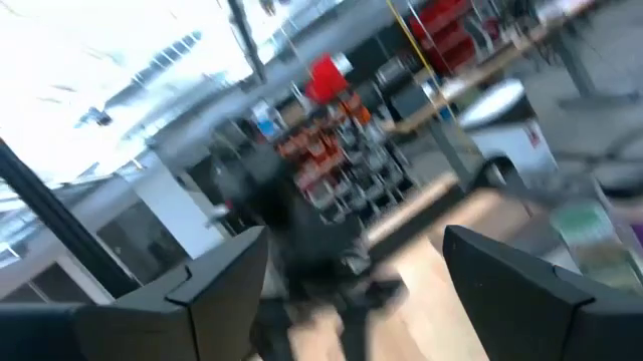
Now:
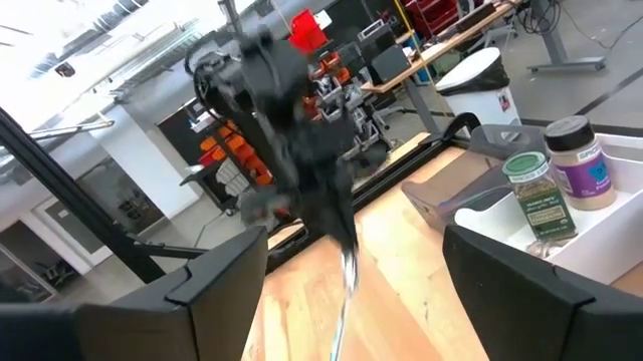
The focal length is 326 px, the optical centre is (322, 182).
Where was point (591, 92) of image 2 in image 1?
[625, 123]
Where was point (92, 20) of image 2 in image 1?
[131, 76]
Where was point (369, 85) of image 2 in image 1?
[391, 127]
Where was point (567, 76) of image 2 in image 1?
[598, 108]
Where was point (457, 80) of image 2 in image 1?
[481, 117]
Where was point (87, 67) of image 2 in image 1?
[124, 117]
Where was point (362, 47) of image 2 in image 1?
[382, 89]
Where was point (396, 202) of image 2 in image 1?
[422, 252]
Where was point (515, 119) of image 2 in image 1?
[547, 155]
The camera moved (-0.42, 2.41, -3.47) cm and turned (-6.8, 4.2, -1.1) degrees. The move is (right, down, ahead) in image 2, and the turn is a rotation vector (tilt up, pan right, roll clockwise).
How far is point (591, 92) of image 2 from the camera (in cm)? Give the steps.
Match in image 1: (625, 123)
Lens distortion: small
Corrected for the turn = (625, 123) rotated by (6.8, -4.2, 1.1) degrees = (592, 93)
Shift in x = 592 - 591 = 1 px, too small to triangulate
Depth by eye ~ 215.3 cm
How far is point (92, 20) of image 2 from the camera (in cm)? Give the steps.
Match in image 1: (131, 76)
Lens distortion: small
Corrected for the turn = (131, 76) rotated by (6.8, -4.2, 1.1) degrees = (89, 20)
Shift in x = 89 - 92 = -3 px, too small to triangulate
Depth by eye ~ 335.7 cm
